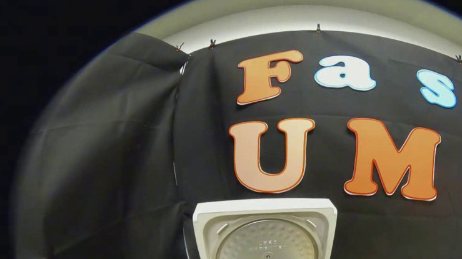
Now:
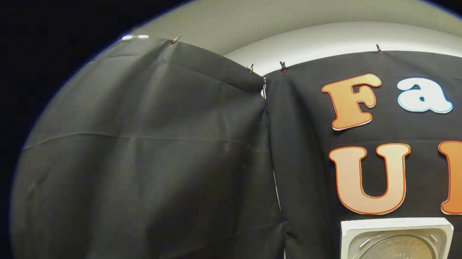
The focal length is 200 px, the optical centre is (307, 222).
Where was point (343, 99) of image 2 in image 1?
[256, 74]
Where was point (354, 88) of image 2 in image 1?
[271, 63]
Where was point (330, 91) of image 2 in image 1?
[246, 66]
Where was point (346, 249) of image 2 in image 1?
[201, 235]
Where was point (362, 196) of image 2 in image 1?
[259, 173]
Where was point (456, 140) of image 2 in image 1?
[370, 118]
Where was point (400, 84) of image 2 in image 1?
[323, 60]
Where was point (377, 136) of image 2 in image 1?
[283, 111]
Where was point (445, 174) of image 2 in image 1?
[352, 152]
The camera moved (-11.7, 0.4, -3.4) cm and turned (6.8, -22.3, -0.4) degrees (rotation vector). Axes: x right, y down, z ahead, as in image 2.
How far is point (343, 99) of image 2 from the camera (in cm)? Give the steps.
In image 1: (256, 74)
Lens distortion: too large to triangulate
Depth by eye ≈ 73.6 cm
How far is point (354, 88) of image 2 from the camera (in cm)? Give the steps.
In image 1: (271, 63)
Lens distortion: too large to triangulate
Depth by eye ≈ 70.3 cm
